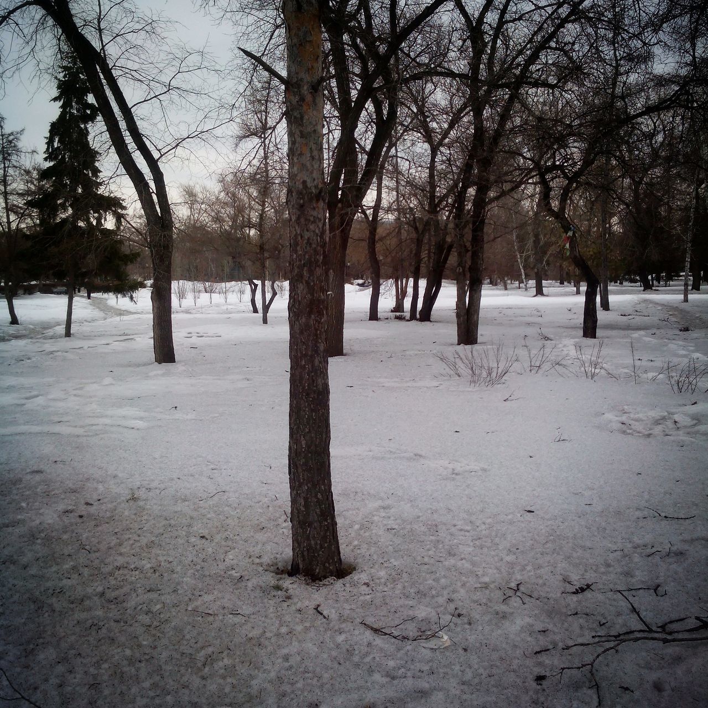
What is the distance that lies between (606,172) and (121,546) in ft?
36.7

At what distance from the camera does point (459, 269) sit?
1184 cm

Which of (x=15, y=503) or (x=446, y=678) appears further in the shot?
(x=15, y=503)

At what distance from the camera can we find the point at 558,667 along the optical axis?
202 cm

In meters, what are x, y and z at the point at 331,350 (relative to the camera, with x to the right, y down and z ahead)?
(-0.51, -0.07, 10.39)

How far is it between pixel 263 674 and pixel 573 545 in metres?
2.03

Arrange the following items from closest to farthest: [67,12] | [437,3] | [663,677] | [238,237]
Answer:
[663,677], [437,3], [67,12], [238,237]

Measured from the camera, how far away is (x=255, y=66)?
19.0 ft

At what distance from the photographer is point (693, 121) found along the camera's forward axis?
7094mm

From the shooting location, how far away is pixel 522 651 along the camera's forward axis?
2125 mm

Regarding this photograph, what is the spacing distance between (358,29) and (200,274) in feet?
158

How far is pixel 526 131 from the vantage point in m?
8.44

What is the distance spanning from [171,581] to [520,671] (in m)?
1.90

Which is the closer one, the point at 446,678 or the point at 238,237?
the point at 446,678

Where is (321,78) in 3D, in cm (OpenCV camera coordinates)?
(-17, -144, 240)

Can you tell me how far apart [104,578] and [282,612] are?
1090mm

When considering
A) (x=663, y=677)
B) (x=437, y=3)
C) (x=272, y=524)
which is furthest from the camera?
(x=437, y=3)

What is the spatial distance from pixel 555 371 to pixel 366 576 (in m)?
6.49

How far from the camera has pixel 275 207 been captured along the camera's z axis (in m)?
15.9

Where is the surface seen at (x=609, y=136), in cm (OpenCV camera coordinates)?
(460, -392, 827)

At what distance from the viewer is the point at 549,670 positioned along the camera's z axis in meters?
2.01

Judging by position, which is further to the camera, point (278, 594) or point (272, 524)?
point (272, 524)

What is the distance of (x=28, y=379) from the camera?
8.20m
